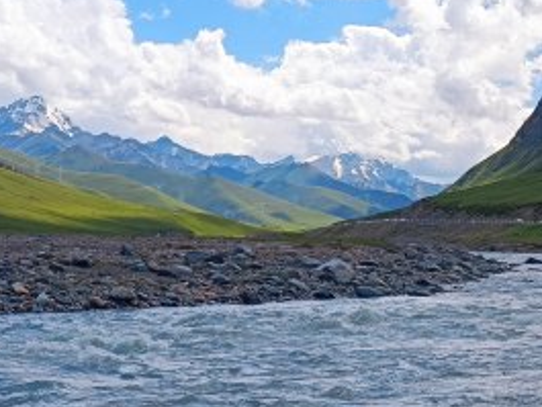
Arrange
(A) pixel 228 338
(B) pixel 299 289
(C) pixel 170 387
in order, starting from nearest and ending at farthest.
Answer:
(C) pixel 170 387 → (A) pixel 228 338 → (B) pixel 299 289

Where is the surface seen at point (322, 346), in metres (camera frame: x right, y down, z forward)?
(1.89, 5.20, 35.50)

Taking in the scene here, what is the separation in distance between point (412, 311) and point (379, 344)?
12.1 meters

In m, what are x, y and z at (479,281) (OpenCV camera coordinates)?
(15.09, 5.64, 69.88)

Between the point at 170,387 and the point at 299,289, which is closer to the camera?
the point at 170,387

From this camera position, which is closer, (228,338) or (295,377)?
(295,377)

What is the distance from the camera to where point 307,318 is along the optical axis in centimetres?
4455

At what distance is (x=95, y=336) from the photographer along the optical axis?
37.7 m

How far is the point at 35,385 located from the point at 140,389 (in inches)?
114

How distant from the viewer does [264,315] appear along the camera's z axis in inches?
1769

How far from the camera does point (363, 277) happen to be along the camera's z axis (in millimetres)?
64385

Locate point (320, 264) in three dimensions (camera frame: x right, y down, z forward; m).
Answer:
(3.48, 4.29, 68.13)

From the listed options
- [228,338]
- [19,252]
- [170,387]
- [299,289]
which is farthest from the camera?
[19,252]

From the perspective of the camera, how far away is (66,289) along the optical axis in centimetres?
5054

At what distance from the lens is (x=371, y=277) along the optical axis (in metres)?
64.8

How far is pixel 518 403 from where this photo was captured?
24.4 meters

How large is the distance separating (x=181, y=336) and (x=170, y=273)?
2037 cm

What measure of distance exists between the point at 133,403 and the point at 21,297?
24.5 metres

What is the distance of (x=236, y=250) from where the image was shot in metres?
76.1

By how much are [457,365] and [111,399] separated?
11485 mm

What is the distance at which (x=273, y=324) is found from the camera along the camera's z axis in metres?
42.0

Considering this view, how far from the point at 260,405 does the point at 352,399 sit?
2.47 m

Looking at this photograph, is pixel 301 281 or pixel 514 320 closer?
pixel 514 320
